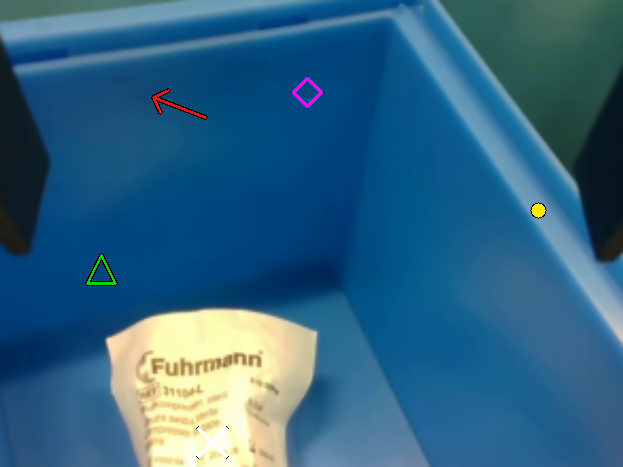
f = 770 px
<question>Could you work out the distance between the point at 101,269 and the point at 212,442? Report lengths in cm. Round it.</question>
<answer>My estimate is 8 centimetres.</answer>
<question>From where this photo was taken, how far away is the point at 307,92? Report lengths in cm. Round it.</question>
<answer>23 centimetres or so.</answer>
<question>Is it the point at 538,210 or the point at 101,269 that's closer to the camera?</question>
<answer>the point at 538,210</answer>
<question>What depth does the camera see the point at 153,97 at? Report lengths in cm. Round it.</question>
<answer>Somewhere near 21 centimetres.</answer>
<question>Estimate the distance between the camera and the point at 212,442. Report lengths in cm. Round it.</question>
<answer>Depth: 21 centimetres.</answer>
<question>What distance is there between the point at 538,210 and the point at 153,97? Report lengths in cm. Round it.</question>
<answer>It comes to 10 centimetres.</answer>
